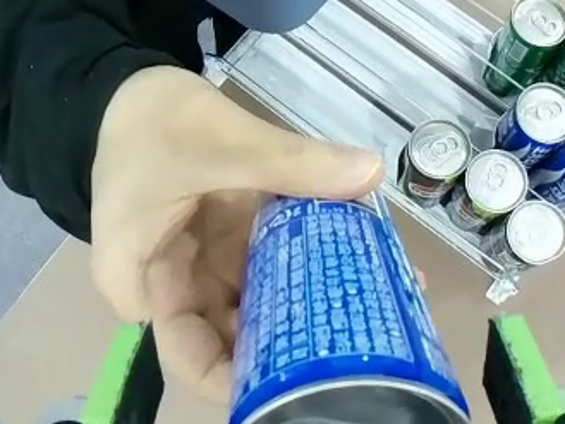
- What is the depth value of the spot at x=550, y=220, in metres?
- 0.463 metres
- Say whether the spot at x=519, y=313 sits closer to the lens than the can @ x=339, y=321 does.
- nope
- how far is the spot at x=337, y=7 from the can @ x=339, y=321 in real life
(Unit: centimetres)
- 57.3 centimetres
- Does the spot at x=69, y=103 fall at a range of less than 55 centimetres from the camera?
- yep
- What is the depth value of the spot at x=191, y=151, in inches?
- 8.1 inches
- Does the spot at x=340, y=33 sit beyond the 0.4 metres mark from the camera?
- yep
